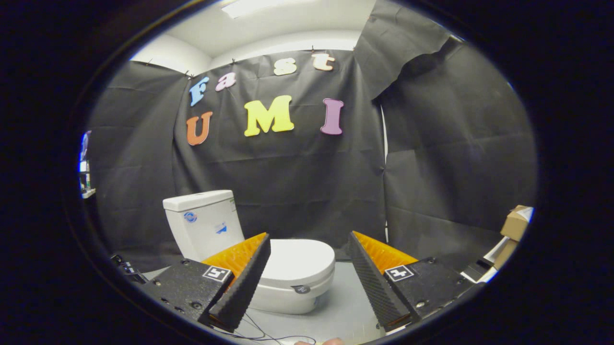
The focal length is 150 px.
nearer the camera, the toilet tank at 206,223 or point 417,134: the toilet tank at 206,223
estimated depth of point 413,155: 28 inches
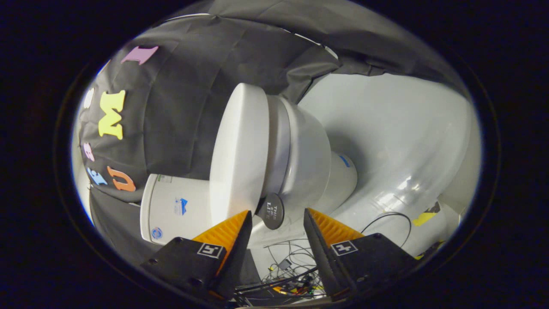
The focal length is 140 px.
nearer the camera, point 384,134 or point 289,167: point 289,167
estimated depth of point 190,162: 36 inches
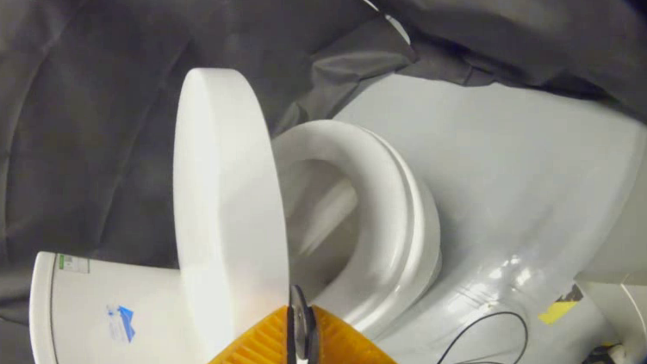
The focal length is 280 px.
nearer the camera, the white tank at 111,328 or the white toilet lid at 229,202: the white toilet lid
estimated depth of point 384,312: 9 inches
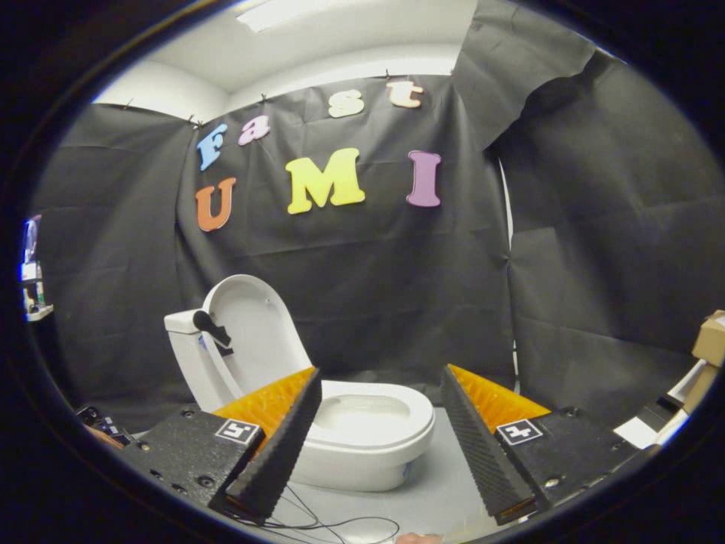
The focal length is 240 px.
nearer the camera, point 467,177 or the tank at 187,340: the tank at 187,340
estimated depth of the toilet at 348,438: 16 inches
